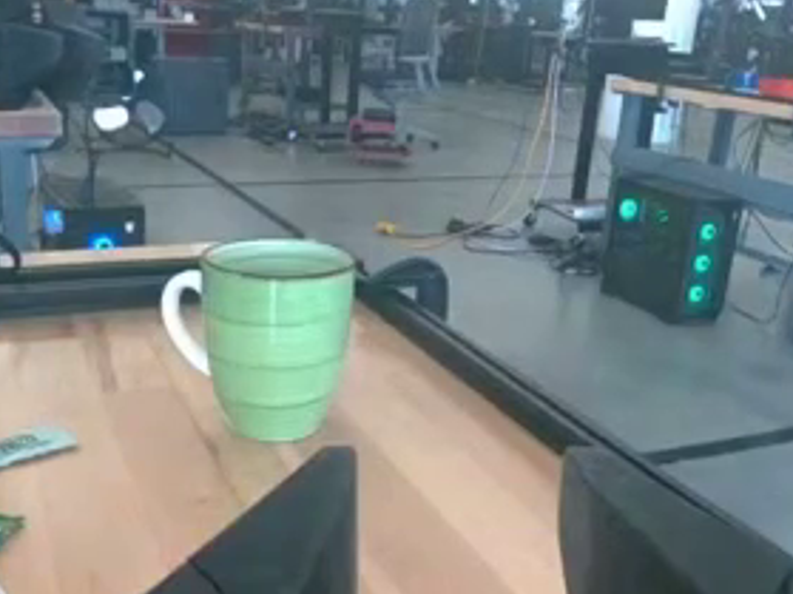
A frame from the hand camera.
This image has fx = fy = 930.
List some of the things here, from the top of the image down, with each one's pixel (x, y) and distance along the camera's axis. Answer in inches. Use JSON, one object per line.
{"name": "black computer tower", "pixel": [75, 217], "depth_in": 125.6}
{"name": "black computer tower", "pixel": [669, 248], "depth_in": 138.4}
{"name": "green mug", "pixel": [277, 314], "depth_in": 19.7}

